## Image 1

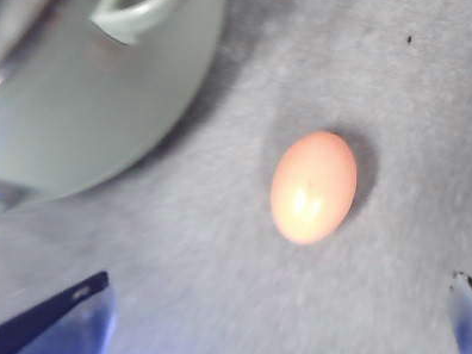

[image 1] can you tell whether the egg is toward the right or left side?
right

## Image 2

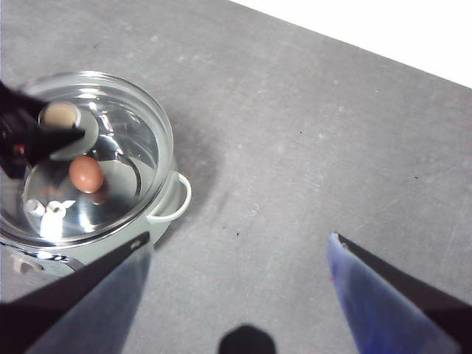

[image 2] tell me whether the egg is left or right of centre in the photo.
left

